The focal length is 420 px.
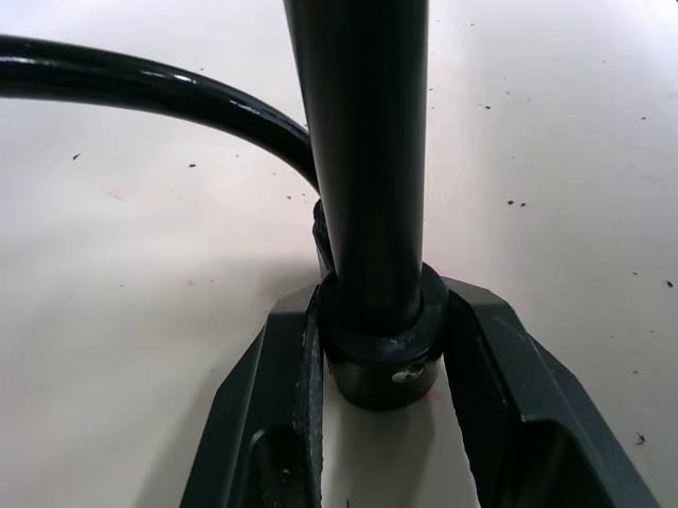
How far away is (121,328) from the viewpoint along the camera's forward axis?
11.4 cm

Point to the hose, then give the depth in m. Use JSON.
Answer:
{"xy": [149, 89], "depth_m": 0.071}

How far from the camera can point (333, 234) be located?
0.068m

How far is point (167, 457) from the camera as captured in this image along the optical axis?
0.093 m

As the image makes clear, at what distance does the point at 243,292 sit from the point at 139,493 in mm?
53

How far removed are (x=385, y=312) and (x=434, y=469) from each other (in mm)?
40

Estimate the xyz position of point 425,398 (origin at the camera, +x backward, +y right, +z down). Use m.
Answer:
(-0.095, 0.020, 0.033)

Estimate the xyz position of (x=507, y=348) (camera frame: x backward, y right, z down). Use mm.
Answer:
(-66, 27, 15)

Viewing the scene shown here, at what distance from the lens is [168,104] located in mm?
73

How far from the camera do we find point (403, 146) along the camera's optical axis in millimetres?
56

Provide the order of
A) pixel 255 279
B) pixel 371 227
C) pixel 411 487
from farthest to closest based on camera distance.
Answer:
pixel 255 279 > pixel 411 487 > pixel 371 227

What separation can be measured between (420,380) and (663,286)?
8.0 centimetres

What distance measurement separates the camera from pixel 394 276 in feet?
0.227

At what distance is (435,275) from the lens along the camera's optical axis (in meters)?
0.084

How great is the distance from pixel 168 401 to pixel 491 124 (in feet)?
0.489

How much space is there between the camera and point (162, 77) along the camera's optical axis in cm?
7.2

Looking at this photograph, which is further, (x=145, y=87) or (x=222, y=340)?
(x=222, y=340)

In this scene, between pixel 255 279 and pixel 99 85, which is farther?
pixel 255 279

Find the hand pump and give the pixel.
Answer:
(366, 159)
